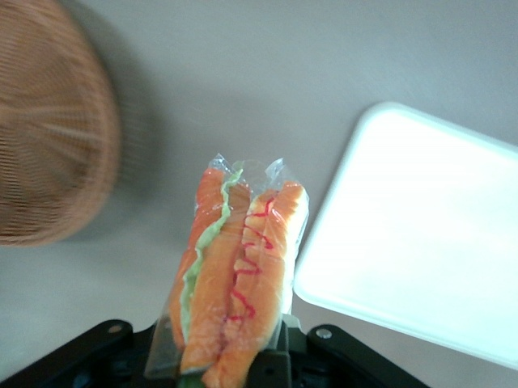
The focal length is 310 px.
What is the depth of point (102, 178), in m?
0.330
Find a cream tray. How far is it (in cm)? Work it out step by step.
Pixel: (421, 234)
Edges: (403, 332), (467, 131)
Span in pixels = sqrt((467 - 403)^2 + (332 - 131)^2) = 211 px
True span: about 27.0 cm
Depth = focal length * true span / span in pixels = 310 * 27.0 / 211 = 39.7 cm
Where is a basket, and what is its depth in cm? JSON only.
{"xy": [48, 121], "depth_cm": 35.2}
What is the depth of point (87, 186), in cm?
35.2
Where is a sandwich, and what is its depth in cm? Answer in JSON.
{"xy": [239, 275], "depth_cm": 10.2}
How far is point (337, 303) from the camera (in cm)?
41.9
